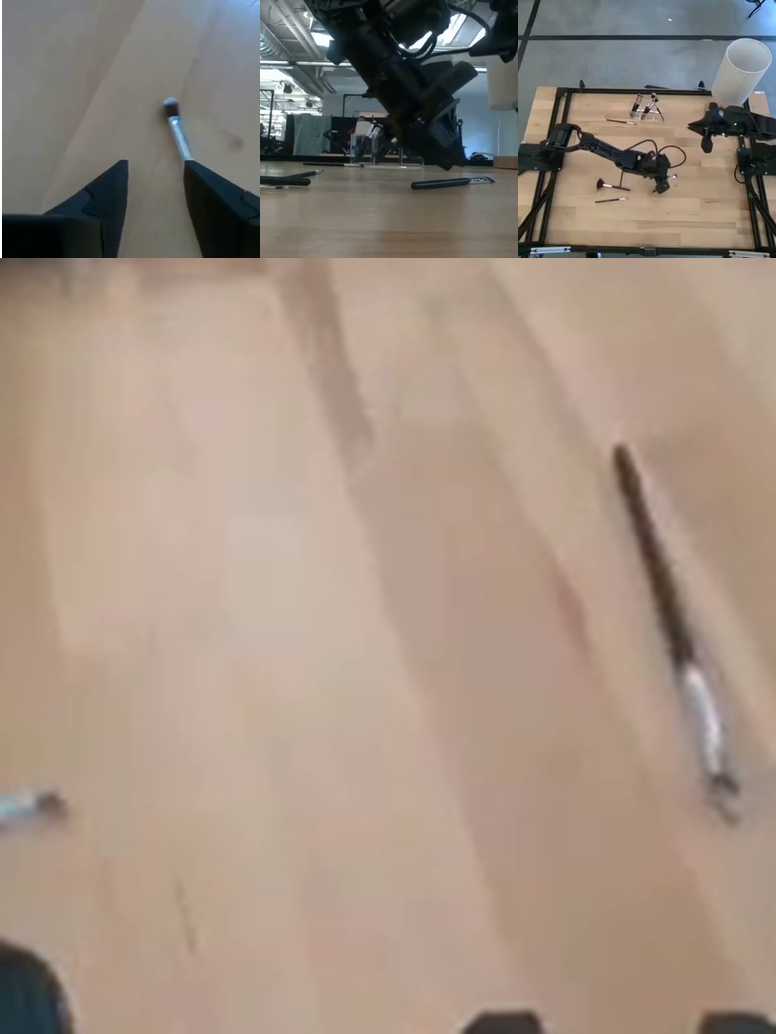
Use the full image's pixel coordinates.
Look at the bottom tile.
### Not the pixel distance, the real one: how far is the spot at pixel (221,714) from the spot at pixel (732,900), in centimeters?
approx. 14.5 centimeters

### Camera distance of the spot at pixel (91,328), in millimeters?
approx. 601 millimeters

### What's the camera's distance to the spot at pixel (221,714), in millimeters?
approx. 452 millimeters

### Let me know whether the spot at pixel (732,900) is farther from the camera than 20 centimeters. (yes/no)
yes

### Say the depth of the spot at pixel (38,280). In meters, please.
approx. 0.626 meters

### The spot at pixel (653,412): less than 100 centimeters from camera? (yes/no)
yes

